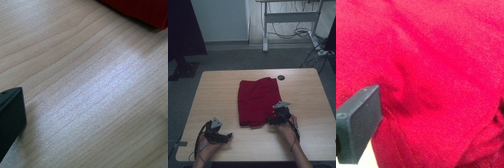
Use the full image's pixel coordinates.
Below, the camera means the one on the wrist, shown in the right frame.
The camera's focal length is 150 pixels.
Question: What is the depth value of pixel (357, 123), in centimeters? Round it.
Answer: 7 cm or so.

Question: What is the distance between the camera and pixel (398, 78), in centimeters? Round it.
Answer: Around 11 cm.

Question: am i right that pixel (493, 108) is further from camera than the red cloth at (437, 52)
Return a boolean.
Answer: False

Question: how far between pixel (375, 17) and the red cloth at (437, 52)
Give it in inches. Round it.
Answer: Roughly 3 in.

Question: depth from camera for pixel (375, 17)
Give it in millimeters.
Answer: The camera is 138 mm from pixel (375, 17).

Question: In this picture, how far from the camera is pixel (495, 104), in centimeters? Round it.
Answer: That's 9 cm.

